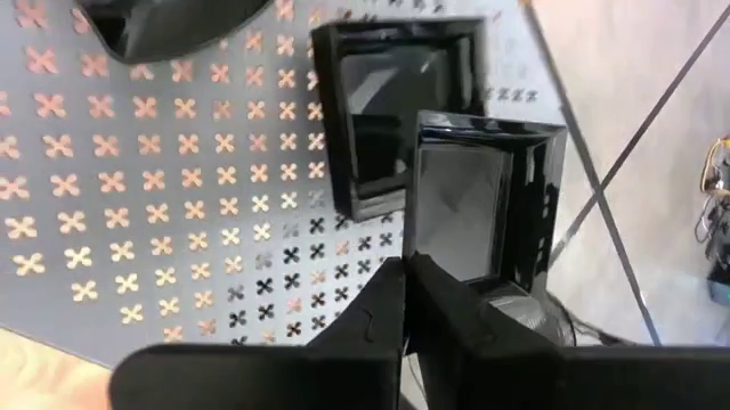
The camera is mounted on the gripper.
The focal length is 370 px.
The straight-line distance between pixel x=647, y=162 and the glossy black square mini plate at x=485, y=205 is 2.72 metres.
The glossy black square mini plate at x=485, y=205 lies at roughly 0.15 metres from the camera.
Pixel x=680, y=240 appears at a camera distance of 2.80 metres.
Measured from the camera, pixel x=266, y=237 is 0.14 metres away.
